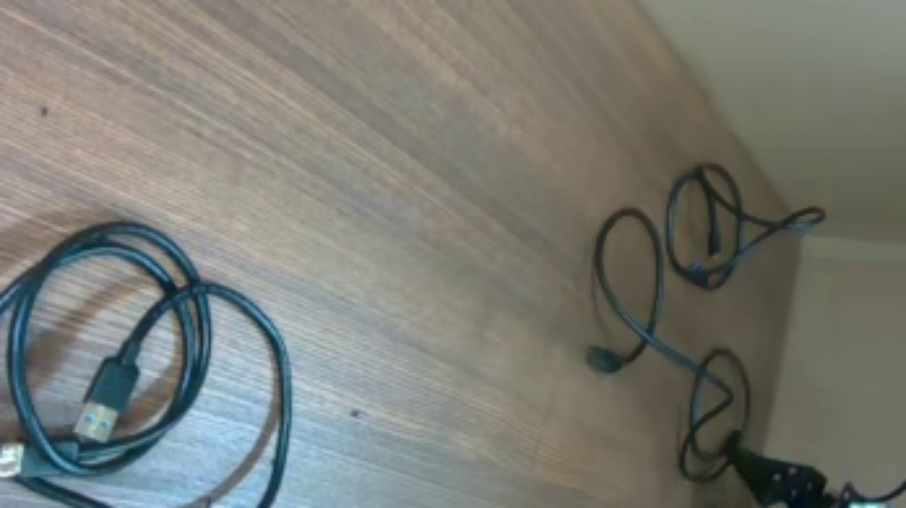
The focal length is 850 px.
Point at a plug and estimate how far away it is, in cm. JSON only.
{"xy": [115, 376], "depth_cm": 33.3}
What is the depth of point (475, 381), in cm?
55.2
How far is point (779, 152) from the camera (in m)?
0.868
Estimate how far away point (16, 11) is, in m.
0.315
